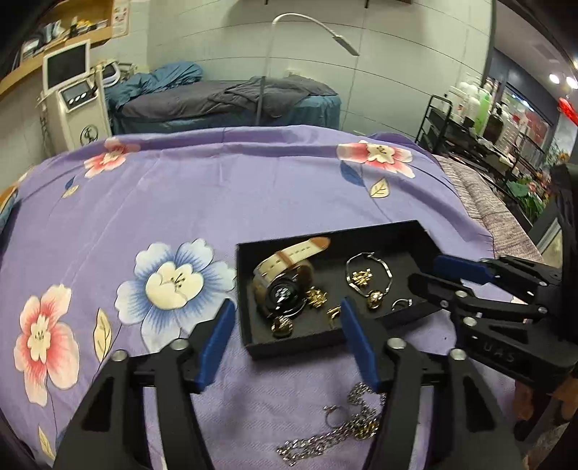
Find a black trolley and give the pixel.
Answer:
[438, 128]

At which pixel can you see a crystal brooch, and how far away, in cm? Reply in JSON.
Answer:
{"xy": [282, 325], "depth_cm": 17.1}

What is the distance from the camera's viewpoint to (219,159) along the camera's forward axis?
37.0 centimetres

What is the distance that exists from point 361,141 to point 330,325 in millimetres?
364

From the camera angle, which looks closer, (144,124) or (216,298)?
(216,298)

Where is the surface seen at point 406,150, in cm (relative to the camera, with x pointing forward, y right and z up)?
(38.3, 24.3, 19.4)

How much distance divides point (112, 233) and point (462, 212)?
0.533m

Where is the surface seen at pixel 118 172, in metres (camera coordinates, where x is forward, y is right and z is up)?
(0.339, -0.351, 0.148)

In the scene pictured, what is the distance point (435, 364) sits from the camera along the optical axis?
62 millimetres

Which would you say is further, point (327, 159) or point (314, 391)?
point (327, 159)

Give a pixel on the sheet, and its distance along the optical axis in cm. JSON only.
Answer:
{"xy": [217, 188], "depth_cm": 31.1}

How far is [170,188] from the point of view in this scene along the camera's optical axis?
12.12 inches

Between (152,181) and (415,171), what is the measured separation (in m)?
0.485

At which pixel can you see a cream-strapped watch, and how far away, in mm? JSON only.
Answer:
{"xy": [285, 268], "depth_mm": 153}

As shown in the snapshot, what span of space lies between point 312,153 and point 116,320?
15.10 inches

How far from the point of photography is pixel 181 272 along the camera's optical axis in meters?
0.212

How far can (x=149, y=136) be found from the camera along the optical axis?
15.22 inches

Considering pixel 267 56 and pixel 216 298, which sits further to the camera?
pixel 267 56

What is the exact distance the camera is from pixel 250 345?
0.130 m

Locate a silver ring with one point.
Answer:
(400,304)

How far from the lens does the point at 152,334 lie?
0.162m

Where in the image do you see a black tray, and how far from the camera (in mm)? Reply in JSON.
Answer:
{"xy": [383, 233], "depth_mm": 216}

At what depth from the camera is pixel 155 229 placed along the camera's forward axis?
0.825 feet
